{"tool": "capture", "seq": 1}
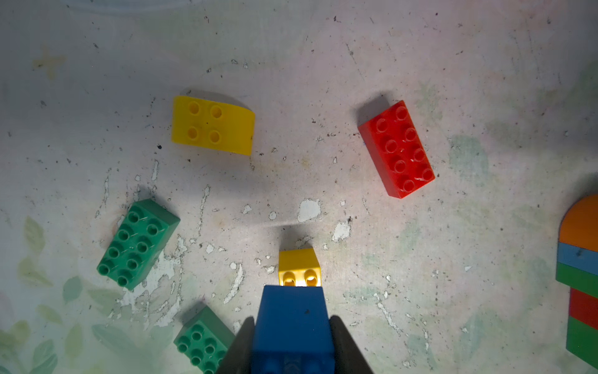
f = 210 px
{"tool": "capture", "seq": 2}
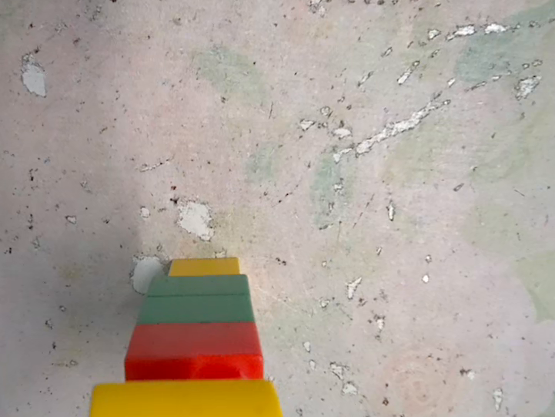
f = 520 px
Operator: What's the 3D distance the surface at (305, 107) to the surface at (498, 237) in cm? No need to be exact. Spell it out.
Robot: eleven centimetres
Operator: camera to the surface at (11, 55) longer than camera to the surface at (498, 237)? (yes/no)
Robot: no
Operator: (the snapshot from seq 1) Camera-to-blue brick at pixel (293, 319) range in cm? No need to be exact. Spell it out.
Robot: nine centimetres
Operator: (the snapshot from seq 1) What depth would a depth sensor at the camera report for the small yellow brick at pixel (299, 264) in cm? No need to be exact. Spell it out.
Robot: seventeen centimetres
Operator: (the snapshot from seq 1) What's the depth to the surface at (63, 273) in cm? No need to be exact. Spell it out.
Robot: nineteen centimetres
